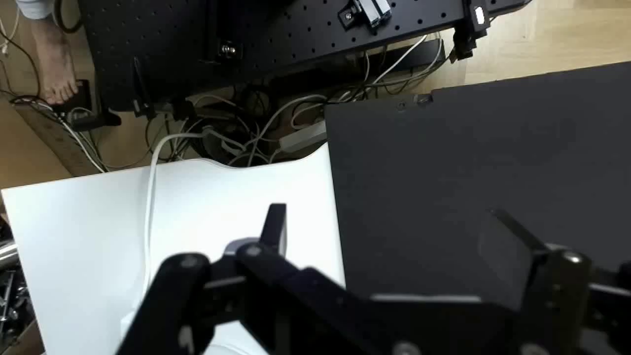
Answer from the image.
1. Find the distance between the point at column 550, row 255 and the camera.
11.8 cm
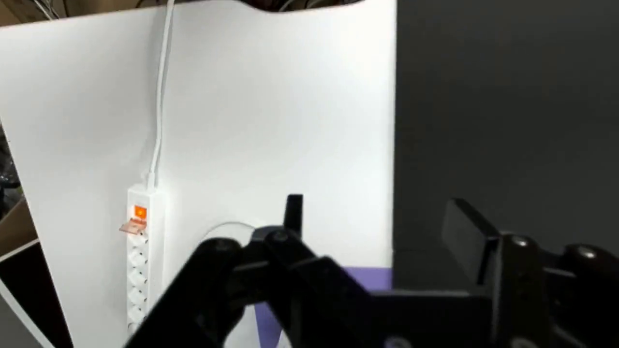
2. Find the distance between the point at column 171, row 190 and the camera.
62.2 cm
